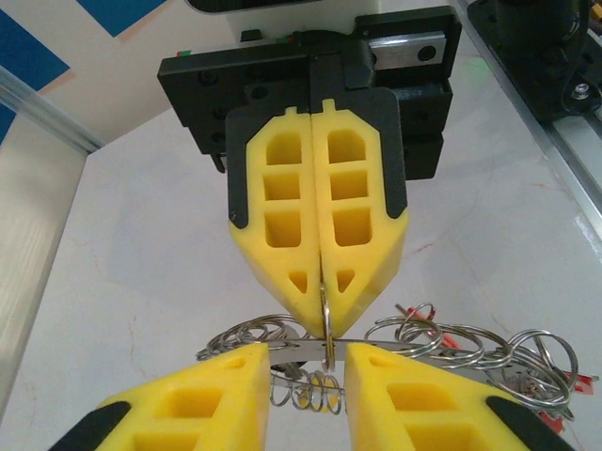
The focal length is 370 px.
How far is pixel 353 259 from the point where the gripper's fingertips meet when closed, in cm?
2.9

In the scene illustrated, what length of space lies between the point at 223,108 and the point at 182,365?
1.098 feet

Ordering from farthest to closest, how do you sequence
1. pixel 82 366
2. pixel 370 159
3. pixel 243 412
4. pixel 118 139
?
pixel 118 139 → pixel 82 366 → pixel 370 159 → pixel 243 412

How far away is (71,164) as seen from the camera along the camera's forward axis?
76.0cm

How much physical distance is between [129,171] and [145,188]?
81 mm

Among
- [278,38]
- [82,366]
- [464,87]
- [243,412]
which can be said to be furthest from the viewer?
[82,366]

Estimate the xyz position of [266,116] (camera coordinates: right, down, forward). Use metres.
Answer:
(-0.011, -0.034, 0.115)

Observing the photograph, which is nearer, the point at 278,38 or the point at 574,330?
the point at 278,38

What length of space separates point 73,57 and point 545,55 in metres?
0.73

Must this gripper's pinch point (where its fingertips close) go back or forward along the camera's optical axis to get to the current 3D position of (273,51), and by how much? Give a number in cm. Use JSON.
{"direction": "forward", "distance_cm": 2.8}

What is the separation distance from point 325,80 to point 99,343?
1.596 feet

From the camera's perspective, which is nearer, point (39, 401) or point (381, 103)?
point (381, 103)

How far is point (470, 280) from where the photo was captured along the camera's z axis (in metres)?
0.29

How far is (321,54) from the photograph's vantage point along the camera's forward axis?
0.12 m

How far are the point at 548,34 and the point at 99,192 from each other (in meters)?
0.69

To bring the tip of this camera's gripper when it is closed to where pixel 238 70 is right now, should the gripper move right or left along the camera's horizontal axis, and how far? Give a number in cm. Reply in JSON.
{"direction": "left", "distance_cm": 2.2}

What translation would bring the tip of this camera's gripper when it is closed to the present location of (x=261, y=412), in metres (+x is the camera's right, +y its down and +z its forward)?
(-0.010, 0.006, -0.014)

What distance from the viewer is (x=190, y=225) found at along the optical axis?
0.49m

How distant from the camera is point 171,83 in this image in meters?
0.12

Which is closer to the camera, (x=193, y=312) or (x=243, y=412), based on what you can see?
(x=243, y=412)

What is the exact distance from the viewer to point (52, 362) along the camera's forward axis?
19.62 inches

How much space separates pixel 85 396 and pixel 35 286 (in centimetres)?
28.2

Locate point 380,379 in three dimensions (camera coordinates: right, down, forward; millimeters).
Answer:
(15, 30, 71)

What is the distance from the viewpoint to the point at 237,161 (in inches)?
4.37

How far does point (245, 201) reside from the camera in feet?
0.35

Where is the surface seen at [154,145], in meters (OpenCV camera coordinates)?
(-0.258, -0.140, 0.648)

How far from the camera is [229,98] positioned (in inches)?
5.10
